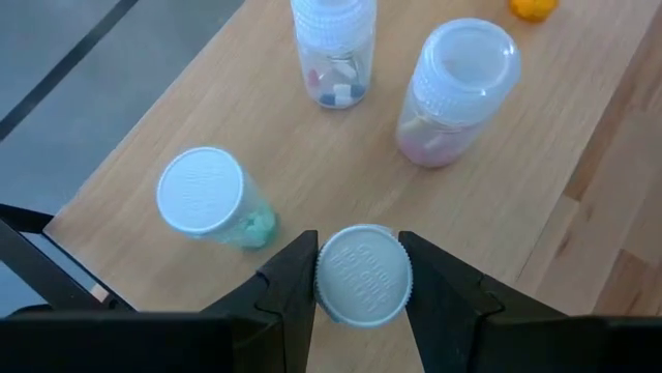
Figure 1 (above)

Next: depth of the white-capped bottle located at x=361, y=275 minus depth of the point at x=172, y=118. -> Approximately -87 mm
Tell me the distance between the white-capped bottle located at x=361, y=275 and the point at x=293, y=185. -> Approximately 82 mm
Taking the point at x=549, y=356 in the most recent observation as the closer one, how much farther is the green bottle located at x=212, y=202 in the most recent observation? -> Approximately 54 mm
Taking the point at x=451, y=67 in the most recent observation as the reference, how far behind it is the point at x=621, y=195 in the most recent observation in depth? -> Approximately 187 mm
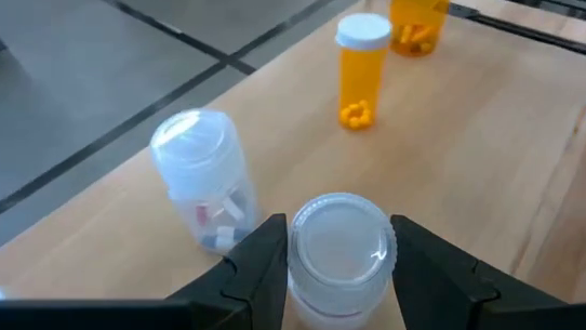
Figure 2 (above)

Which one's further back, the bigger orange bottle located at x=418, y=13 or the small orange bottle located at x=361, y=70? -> The bigger orange bottle
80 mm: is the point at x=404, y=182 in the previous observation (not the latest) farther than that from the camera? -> Yes
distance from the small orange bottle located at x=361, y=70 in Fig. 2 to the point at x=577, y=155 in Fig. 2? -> Approximately 337 mm
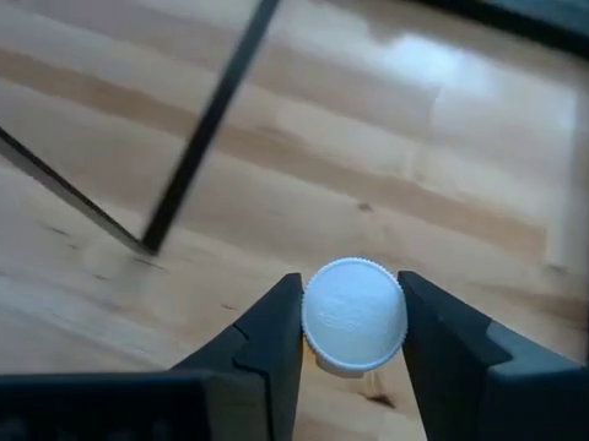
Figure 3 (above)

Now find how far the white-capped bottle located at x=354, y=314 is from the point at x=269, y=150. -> Approximately 133 mm
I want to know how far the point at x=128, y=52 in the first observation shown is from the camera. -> Approximately 1301 mm
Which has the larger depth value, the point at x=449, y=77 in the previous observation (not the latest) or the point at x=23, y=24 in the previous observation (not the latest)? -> The point at x=23, y=24 in the previous observation (not the latest)
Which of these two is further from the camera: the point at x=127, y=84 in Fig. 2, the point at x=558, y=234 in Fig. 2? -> The point at x=127, y=84 in Fig. 2
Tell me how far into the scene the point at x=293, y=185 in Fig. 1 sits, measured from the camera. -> Approximately 161 mm
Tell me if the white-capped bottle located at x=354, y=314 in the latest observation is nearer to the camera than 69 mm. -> No
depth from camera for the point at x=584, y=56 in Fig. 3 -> Approximately 242 mm
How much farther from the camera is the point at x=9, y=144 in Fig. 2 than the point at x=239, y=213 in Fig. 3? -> 1402 mm
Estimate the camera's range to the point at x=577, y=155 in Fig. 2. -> Approximately 367 mm
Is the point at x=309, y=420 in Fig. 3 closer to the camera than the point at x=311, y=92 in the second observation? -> Yes
